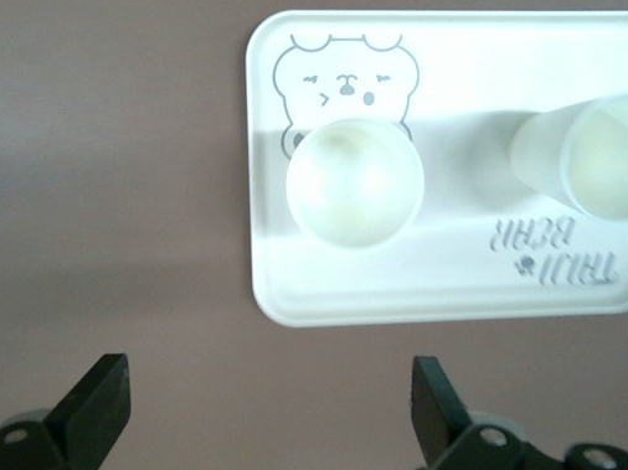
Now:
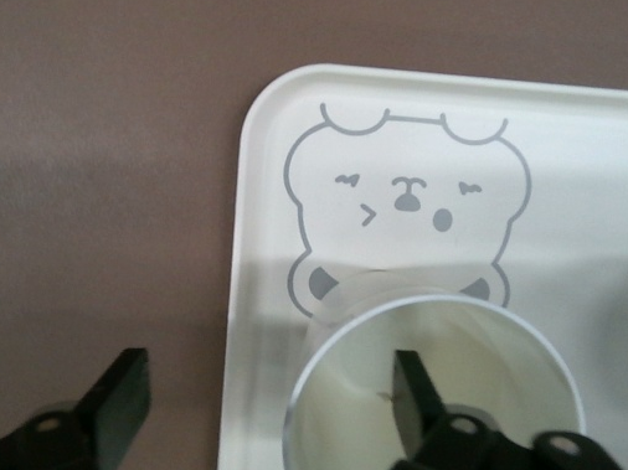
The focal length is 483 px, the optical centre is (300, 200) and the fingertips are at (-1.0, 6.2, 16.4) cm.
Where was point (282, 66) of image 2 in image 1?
[265, 13]
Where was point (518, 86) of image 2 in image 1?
[406, 13]
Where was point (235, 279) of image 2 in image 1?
[250, 143]
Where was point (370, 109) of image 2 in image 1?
[320, 35]
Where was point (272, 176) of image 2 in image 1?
[266, 81]
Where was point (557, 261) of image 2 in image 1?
[438, 116]
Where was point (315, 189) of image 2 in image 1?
[292, 86]
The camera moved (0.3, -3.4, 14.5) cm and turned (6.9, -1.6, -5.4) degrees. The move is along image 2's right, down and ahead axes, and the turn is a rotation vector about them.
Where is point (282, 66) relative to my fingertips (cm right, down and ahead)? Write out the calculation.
Same point in image 1: (265, 13)
Lens distortion: small
With the camera's turn undone = (265, 13) rotated by (-6.9, 1.6, 5.4) degrees = (294, 76)
Disparity in x = 294 - 282 = 12 px
Pixels from centre = 294 - 300 = -6 px
Depth = (focal length * move right - pixels from centre * move ahead) / disparity = (483 * 0.3 - (-6) * 14.5) / 12 = (144.9 - (-87)) / 12 = 231.9 / 12 = 19.3 cm
Right of the camera = (x - centre x) * depth / focal length = (282 - 300) * 19.3 / 483 = -0.7 cm
Down from the camera = (y - centre y) * depth / focal length = (66 - 200) * 19.3 / 483 = -5.4 cm
From the fingertips = (right, down, depth) - fingertips = (-0.7, -5.4, 19.3) - (-1.0, 6.2, 16.4) = (0.3, -11.6, 2.9) cm
Would the fingertips close on that exact spot? no
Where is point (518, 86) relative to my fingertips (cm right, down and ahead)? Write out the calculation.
Same point in image 1: (406, 13)
Lens distortion: small
With the camera's turn undone = (406, 13) rotated by (-6.9, 1.6, 5.4) degrees = (430, 87)
Disparity in x = 430 - 518 = -88 px
Pixels from centre = 430 - 300 = 130 px
Depth = (focal length * move right - pixels from centre * move ahead) / disparity = (483 * 0.3 - 130 * 14.5) / (-88) = (144.9 - 1885) / (-88) = -1740.1 / (-88) = 19.8 cm
Right of the camera = (x - centre x) * depth / focal length = (518 - 300) * 19.8 / 483 = 8.9 cm
Down from the camera = (y - centre y) * depth / focal length = (86 - 200) * 19.8 / 483 = -4.7 cm
From the fingertips = (right, down, depth) - fingertips = (8.9, -4.7, 19.8) - (-1.0, 6.2, 16.4) = (9.9, -10.9, 3.4) cm
Would the fingertips close on that exact spot? no
